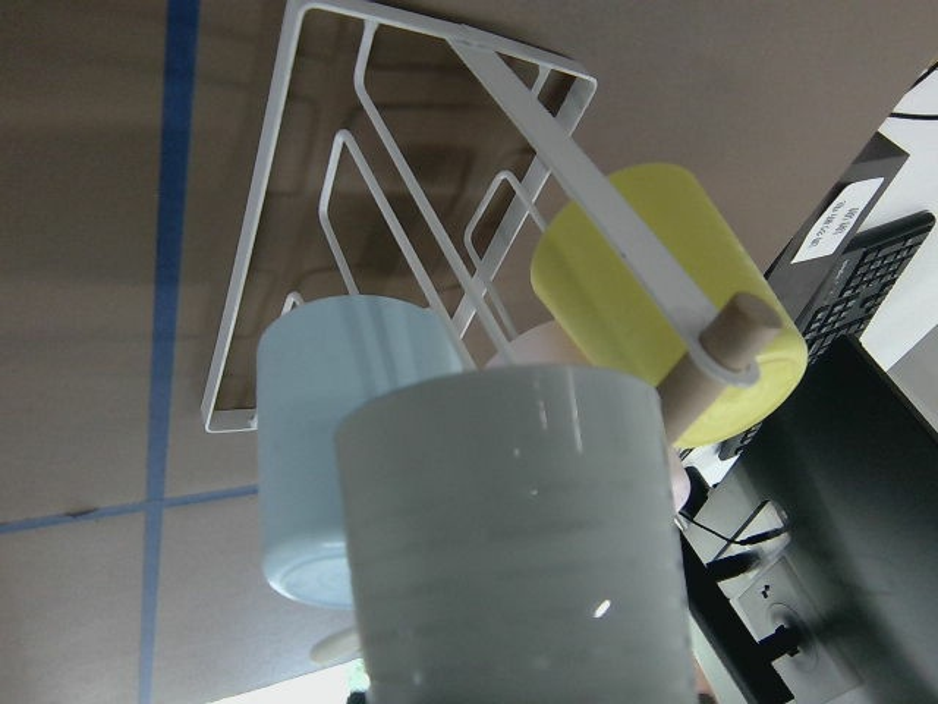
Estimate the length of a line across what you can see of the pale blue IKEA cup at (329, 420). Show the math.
Physical span ≈ 9.1 cm
Edge pixels: (262, 565), (387, 298)
Span in the image = √((387 − 262)² + (565 − 298)²) = 295 px
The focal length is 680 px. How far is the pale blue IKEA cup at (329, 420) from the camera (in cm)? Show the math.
Distance from the camera = focal length × physical span / span in the image = 680 × 9.1 / 295 = 21.0 cm
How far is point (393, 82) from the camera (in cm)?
26.5
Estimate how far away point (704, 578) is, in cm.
67.9
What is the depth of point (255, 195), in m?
0.271
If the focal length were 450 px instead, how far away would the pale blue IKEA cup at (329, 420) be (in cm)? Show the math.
Distance from the camera = focal length × physical span / span in the image = 450 × 9.1 / 295 = 13.9 cm
